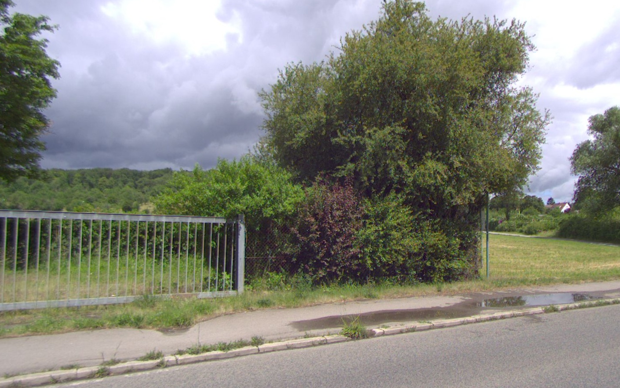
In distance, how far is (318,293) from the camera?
29.6ft

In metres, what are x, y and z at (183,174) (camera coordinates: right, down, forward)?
(-2.90, -0.42, 10.26)

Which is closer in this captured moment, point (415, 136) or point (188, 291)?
point (188, 291)

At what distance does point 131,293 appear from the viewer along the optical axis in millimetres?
8621

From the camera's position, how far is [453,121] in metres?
11.4

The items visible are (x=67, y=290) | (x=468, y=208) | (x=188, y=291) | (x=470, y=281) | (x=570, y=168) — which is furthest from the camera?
(x=570, y=168)

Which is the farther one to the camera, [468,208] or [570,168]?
[570,168]

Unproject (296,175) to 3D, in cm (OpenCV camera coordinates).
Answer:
(-39, -53, 1343)

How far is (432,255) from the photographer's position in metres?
12.0

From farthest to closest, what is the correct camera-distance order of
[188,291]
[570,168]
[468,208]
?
[570,168], [468,208], [188,291]

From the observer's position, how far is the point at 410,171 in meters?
11.1

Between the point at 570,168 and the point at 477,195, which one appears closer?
the point at 477,195

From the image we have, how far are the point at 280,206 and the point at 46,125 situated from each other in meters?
12.1

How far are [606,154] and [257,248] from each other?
5202 centimetres

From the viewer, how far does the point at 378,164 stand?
37.2 ft

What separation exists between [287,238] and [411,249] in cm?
329

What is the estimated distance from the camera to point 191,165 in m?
11.1

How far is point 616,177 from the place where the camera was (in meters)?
47.2

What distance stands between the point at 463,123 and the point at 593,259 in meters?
15.8

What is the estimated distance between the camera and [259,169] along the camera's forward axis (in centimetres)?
1037

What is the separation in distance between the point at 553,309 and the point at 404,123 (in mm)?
6212

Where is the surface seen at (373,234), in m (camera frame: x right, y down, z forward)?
(1.56, 0.95, 10.59)

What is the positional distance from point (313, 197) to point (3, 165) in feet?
41.6
